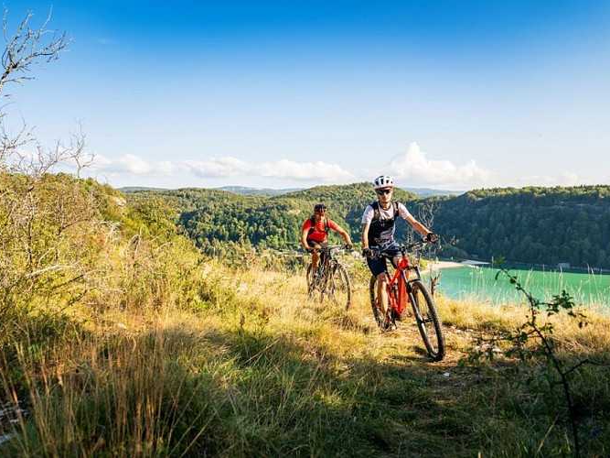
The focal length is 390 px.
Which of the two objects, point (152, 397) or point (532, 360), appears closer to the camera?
point (152, 397)

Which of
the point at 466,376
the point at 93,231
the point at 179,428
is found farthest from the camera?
the point at 93,231

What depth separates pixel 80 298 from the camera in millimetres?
4591

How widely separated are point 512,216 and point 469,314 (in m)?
69.7

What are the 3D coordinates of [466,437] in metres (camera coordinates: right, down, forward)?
(1.22, 1.57, 2.89)

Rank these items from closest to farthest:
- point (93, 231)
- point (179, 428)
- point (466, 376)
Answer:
point (179, 428)
point (466, 376)
point (93, 231)

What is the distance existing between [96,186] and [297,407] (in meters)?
7.00

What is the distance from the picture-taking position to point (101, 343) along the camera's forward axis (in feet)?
11.6

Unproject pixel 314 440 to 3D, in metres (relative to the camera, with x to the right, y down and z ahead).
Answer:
(0.06, 1.41, 2.60)

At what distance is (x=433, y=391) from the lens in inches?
151

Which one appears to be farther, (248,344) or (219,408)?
(248,344)

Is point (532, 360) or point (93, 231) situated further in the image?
point (93, 231)

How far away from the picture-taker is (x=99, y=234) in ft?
20.2

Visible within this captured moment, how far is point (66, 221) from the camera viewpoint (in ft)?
16.7

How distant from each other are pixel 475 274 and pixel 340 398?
7101 millimetres

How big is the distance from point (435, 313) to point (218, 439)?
3239mm

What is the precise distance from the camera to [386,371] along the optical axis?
427 cm

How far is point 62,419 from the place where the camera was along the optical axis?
2185mm

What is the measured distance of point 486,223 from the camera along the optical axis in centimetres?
6562

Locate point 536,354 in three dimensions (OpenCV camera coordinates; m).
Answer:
(1.46, 0.79, 2.41)

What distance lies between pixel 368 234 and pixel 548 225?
225 ft

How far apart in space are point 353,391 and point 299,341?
1298 millimetres

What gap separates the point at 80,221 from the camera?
5.37 m
